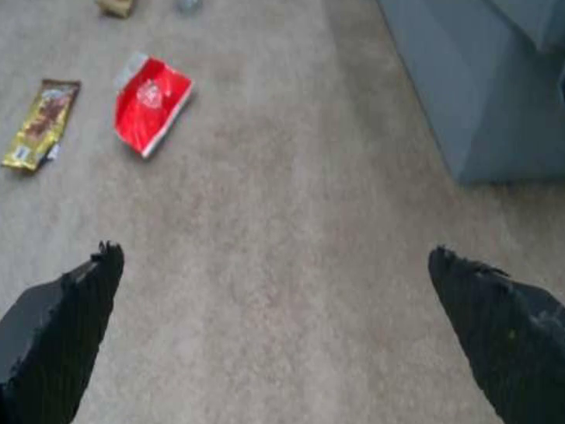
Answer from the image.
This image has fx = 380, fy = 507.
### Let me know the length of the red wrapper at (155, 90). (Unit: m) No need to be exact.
Approximately 0.14 metres.

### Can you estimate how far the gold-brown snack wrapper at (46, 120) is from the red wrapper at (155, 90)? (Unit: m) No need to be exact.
Approximately 0.20 metres.

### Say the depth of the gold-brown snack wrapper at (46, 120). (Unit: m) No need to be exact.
Approximately 0.66 metres.

